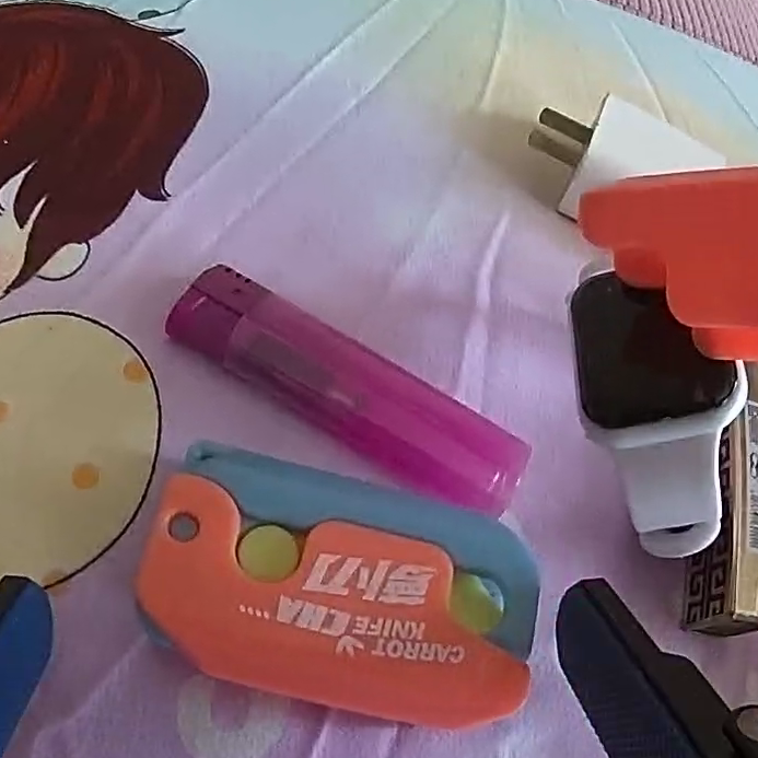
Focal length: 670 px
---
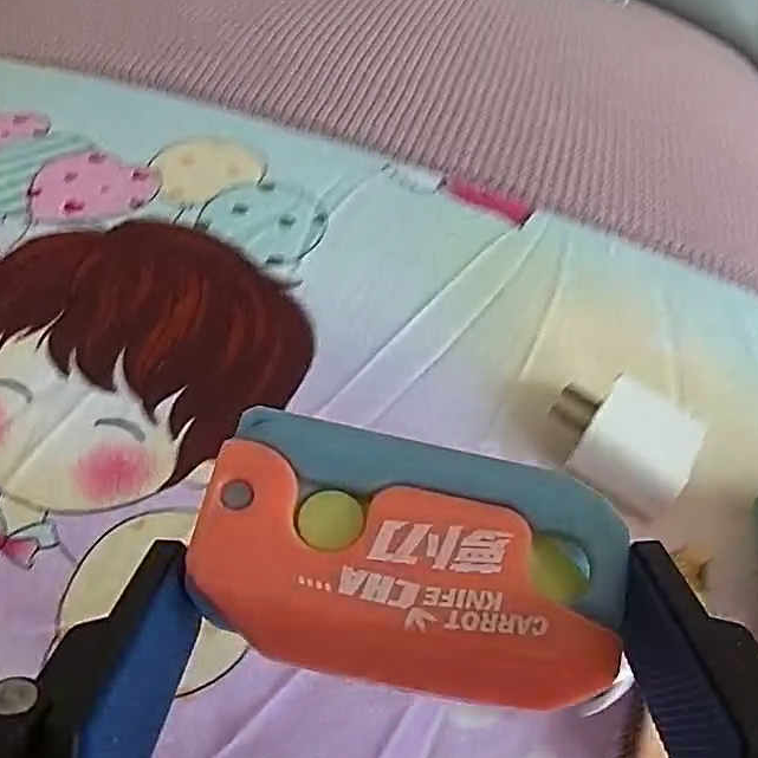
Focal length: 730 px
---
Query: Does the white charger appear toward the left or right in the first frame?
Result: right
